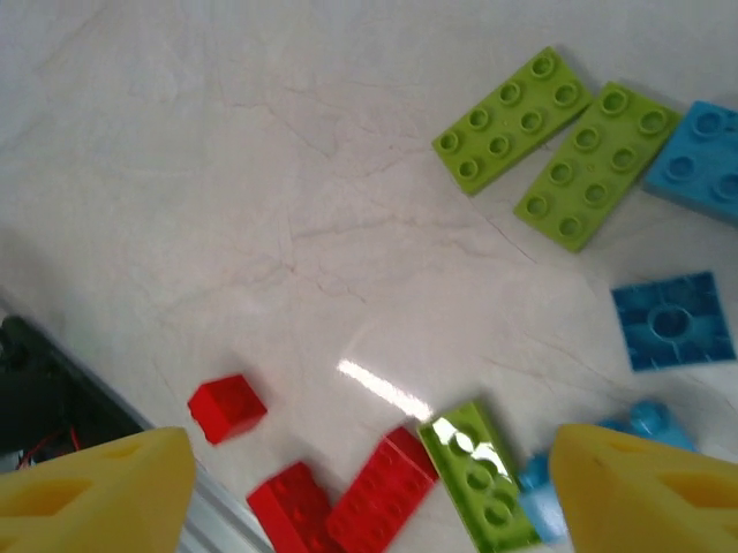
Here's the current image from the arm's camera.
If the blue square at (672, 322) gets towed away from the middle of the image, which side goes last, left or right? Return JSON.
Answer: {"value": "left"}
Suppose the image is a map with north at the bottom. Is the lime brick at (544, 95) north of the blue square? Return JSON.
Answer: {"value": "no"}
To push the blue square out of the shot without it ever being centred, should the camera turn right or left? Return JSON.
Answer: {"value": "left"}
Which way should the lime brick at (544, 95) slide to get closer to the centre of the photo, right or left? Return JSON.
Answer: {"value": "left"}
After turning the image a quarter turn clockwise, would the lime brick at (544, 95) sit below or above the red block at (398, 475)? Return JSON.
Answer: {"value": "below"}
